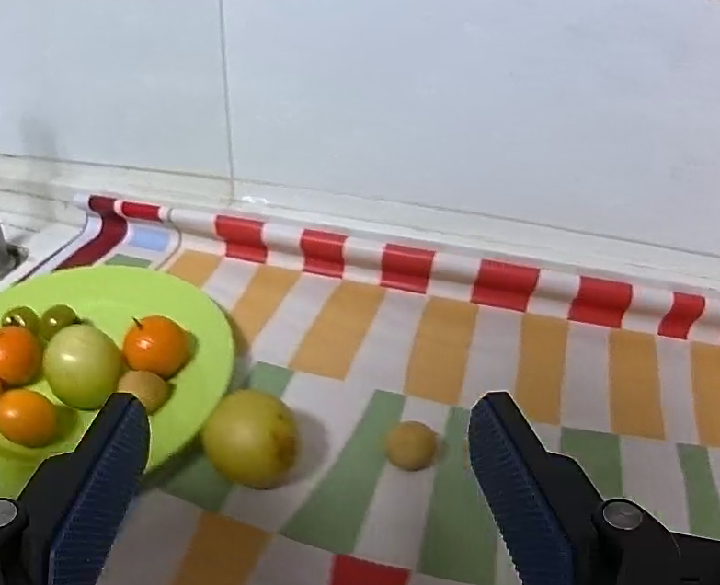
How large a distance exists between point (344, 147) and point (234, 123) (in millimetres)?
92

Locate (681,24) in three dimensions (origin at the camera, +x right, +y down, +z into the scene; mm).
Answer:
(216, -168, 297)

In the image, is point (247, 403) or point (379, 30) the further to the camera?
point (379, 30)

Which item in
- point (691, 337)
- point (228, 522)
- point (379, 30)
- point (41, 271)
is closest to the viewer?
point (228, 522)

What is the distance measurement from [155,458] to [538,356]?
255mm

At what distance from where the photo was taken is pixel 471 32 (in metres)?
0.34

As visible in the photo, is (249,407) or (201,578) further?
(249,407)

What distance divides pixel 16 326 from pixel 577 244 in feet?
1.34

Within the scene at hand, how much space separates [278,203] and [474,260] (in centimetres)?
16.6

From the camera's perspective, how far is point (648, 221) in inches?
14.93

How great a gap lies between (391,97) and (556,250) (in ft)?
0.54

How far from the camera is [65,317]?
351 mm

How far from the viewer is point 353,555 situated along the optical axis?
0.835ft

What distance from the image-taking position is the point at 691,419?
324 mm

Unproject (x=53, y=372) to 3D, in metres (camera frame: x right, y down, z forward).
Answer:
(-0.177, 0.050, 0.295)

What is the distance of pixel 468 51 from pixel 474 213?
12.1 cm

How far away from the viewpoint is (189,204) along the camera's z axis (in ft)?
1.51

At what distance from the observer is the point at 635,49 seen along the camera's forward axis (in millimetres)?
316

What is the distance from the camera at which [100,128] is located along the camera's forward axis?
1.520ft

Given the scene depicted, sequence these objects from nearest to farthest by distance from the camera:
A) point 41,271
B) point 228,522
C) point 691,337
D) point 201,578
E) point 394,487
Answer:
point 201,578, point 228,522, point 394,487, point 691,337, point 41,271

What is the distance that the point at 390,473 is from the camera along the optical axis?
0.976ft

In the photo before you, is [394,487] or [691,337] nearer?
[394,487]

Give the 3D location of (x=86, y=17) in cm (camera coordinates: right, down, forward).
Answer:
(-23.1, -23.3, 40.2)
